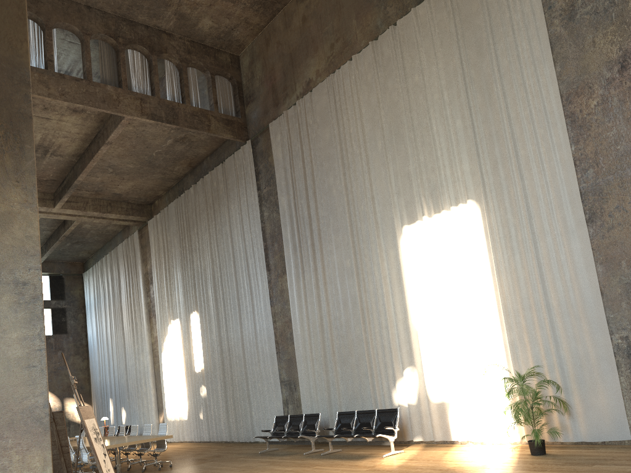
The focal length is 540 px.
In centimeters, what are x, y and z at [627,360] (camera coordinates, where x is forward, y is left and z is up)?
(788, -463, -183)

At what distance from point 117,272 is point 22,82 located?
766 inches

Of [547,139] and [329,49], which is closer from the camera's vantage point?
[547,139]

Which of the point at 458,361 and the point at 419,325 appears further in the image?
the point at 419,325

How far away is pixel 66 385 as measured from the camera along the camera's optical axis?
87.1 ft

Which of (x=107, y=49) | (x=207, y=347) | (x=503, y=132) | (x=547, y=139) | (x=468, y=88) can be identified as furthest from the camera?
(x=207, y=347)

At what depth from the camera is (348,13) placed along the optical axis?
44.3 feet

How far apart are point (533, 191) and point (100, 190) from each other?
1574 centimetres

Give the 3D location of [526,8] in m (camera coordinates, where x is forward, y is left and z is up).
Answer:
(9.67, -3.53, 3.76)

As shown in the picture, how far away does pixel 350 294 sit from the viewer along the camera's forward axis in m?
12.4

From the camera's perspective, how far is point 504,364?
364 inches

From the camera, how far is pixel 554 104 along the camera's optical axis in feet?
29.8

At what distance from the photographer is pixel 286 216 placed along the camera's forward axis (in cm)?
1456

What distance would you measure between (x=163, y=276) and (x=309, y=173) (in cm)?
917

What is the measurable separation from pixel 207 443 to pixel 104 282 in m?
11.5

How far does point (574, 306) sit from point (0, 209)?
7.86 m

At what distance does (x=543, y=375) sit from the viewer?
25.9ft

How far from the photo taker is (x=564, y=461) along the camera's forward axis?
7.07 metres

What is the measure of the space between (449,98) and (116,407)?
20.2 meters

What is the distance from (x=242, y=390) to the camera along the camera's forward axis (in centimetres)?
1561

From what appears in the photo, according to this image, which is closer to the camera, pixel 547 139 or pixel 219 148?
pixel 547 139

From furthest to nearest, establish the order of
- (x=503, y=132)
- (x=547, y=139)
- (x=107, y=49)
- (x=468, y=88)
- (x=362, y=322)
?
(x=107, y=49) > (x=362, y=322) > (x=468, y=88) > (x=503, y=132) > (x=547, y=139)

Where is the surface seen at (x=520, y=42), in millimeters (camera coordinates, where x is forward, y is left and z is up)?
(9660, -3460, 3233)
